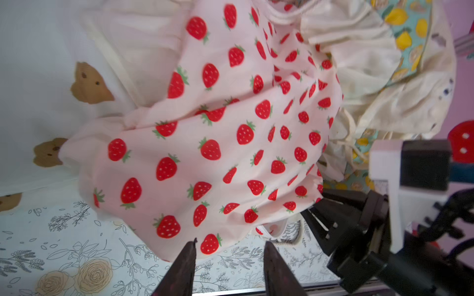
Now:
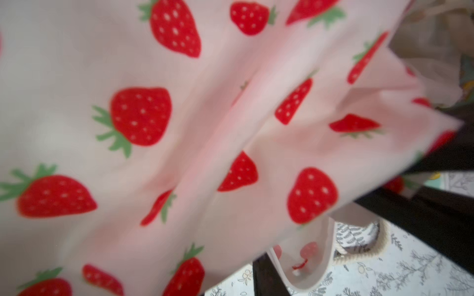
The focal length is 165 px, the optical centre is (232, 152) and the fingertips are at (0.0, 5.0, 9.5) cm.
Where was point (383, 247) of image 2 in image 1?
[297, 243]
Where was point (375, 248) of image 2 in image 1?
[294, 242]
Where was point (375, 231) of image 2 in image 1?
[296, 234]
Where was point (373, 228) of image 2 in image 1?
[295, 232]
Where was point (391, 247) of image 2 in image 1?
[301, 244]
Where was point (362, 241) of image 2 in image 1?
[289, 238]
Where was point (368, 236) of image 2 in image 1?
[292, 236]
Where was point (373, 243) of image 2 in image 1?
[294, 240]
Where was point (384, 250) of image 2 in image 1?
[298, 244]
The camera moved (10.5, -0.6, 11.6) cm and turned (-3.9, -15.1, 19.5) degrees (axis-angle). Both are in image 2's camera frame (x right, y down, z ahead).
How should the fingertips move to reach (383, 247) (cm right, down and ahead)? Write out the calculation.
Match in image 1: (297, 243)
Lens distortion: small, but non-square pixels can throw off triangulation
Estimated depth ≈ 18.4 cm
Right of the camera ≈ 17.0 cm
Down from the camera ≈ 9.9 cm
From the fingertips = (right, down, depth) - fingertips = (17.0, 9.9, 18.4) - (0.0, 5.0, 9.5) = (17.0, 4.9, 8.9) cm
Would closing now pinch that exact spot? no
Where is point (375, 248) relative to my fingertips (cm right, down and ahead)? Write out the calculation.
Match in image 1: (294, 242)
Lens distortion: small, but non-square pixels can throw off triangulation
Estimated depth ≈ 18.3 cm
Right of the camera ≈ 16.0 cm
Down from the camera ≈ 10.0 cm
From the fingertips = (right, down, depth) - fingertips = (16.0, 10.0, 18.3) - (0.0, 5.0, 9.5) = (16.0, 5.0, 8.8) cm
Would closing now pinch that exact spot? no
